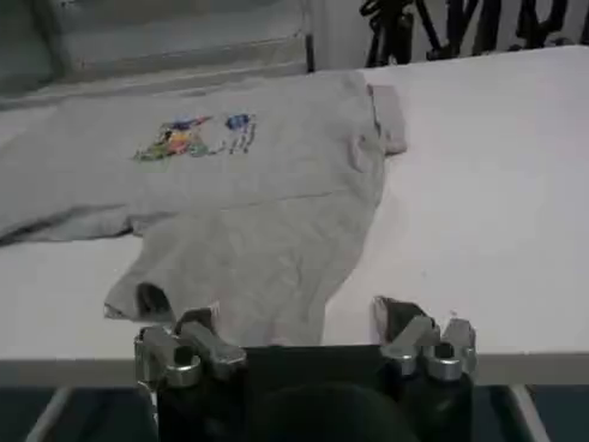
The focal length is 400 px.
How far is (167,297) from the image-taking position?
236 millimetres

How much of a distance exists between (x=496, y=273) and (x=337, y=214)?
0.116m

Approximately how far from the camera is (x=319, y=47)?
139.9 centimetres

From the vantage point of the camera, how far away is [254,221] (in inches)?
12.09

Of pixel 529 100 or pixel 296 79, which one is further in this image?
pixel 296 79

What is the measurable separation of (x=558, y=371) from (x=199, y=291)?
0.661 feet

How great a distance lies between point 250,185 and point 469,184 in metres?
0.183

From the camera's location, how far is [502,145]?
367 millimetres

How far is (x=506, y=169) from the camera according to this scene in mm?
333

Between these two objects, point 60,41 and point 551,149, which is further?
point 60,41

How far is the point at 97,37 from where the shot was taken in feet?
4.629

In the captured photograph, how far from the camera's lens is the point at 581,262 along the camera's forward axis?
9.31 inches

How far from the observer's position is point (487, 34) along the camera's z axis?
3.603ft

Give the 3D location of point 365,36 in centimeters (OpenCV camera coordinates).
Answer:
(24.4, -63.5, 138.0)

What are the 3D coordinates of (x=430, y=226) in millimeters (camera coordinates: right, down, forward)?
(96, 4, 281)

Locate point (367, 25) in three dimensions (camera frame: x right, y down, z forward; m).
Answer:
(0.245, -0.654, 1.343)

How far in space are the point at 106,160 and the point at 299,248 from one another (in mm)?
272

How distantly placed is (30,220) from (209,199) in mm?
156

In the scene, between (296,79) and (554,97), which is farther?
(296,79)

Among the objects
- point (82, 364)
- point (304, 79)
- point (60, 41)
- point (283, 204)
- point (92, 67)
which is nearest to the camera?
point (82, 364)

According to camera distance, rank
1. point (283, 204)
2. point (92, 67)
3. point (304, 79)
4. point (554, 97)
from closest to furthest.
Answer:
point (283, 204) < point (554, 97) < point (304, 79) < point (92, 67)

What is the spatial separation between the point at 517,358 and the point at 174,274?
200 millimetres

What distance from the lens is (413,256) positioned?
25.8 cm
